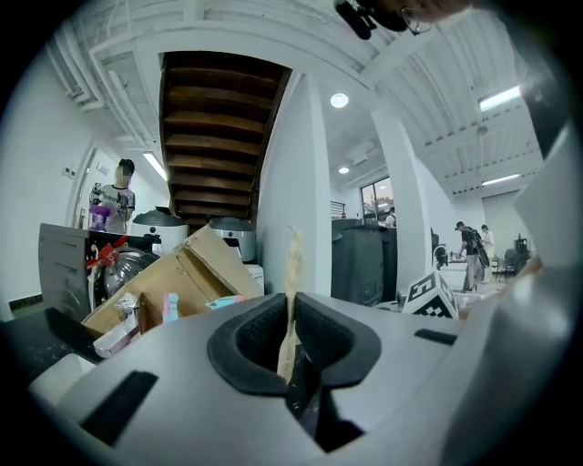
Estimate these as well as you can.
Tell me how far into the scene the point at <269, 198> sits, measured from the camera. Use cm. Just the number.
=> 166.7
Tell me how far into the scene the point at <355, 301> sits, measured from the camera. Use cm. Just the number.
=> 75.1
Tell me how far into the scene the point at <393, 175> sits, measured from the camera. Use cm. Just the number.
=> 103.5
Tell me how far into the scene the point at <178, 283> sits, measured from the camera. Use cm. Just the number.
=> 22.6
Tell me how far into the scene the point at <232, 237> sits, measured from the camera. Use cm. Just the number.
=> 121.2
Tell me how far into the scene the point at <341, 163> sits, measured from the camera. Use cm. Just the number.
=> 552.9
